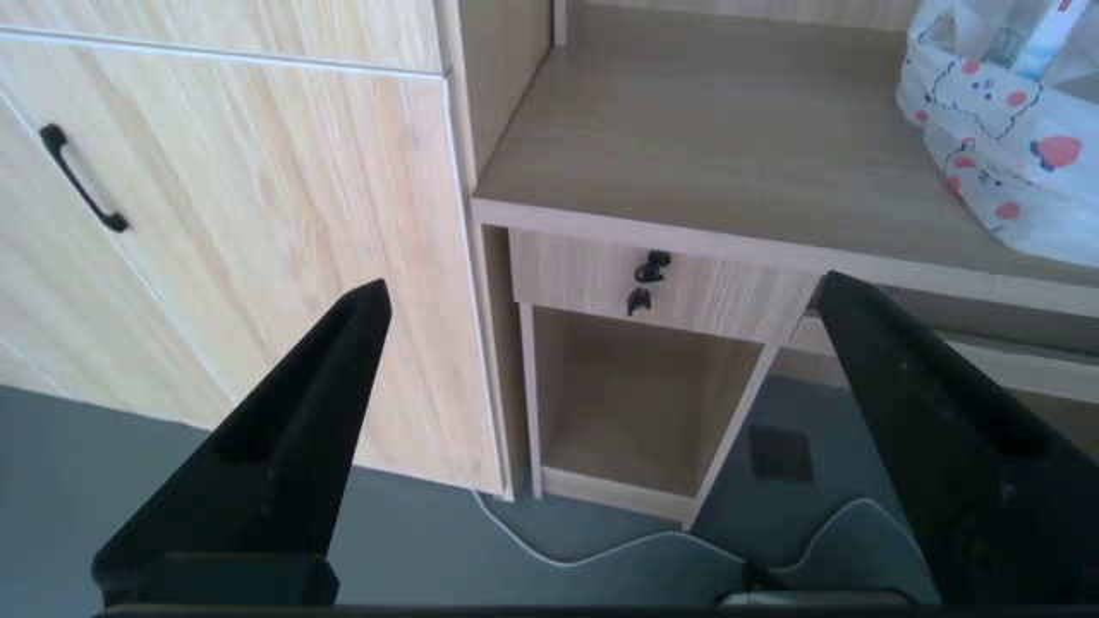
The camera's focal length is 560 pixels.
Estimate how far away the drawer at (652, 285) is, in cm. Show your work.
True size ≈ 29.0 cm
Endpoints: (512, 263), (802, 310)
Size in pixels = √((802 − 512)² + (310 − 263)²) = 294 px
Depth = focal length × true size ÷ size in pixels = 560 × 29.0 ÷ 294 = 55.2 cm
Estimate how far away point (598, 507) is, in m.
1.069
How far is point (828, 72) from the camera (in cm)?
66.3
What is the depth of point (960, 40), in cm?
53.2
